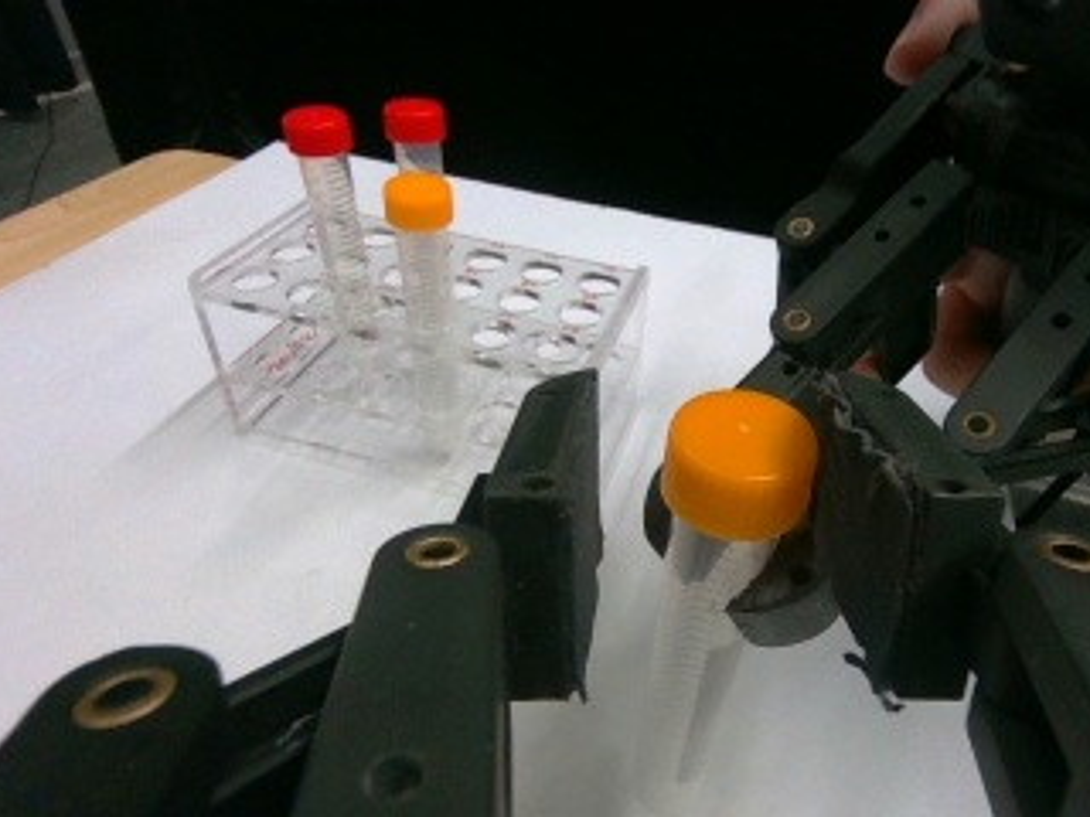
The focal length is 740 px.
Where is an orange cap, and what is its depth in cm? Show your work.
Location: (417, 192)
Endpoints: (386, 200), (451, 200)
Apparent span = 451 - 386 = 65 px
Actual span ≈ 1.9 cm
Distance = focal length × actual span / apparent span = 740 × 1.9 / 65 = 21.6 cm
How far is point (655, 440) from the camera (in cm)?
33.1
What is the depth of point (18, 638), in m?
0.23
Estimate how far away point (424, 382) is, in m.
0.27
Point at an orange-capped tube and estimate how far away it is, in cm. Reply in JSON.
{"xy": [737, 471], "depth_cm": 9.7}
